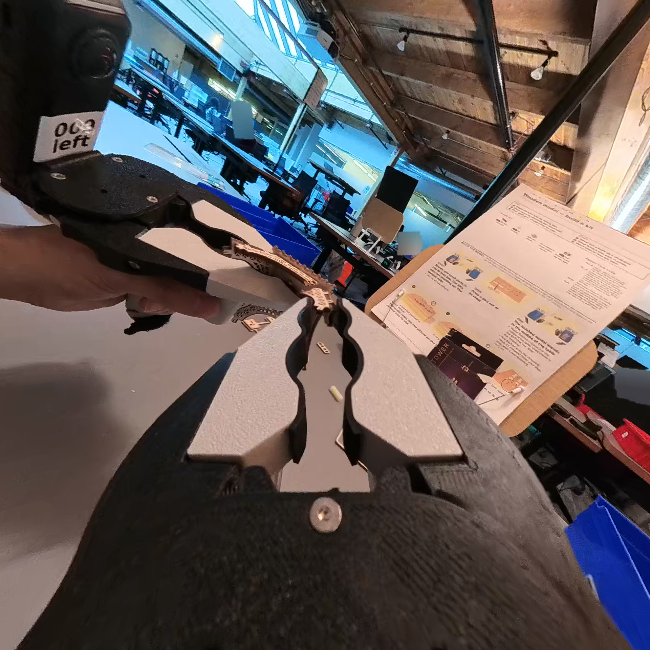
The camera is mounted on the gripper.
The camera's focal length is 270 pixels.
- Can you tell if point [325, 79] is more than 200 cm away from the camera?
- Yes.
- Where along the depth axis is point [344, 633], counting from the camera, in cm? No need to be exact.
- 4 cm.
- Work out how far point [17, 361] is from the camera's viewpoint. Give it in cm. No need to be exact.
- 23 cm.
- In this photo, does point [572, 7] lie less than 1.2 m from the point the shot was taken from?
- No.
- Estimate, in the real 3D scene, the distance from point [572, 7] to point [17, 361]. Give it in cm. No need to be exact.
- 439 cm.
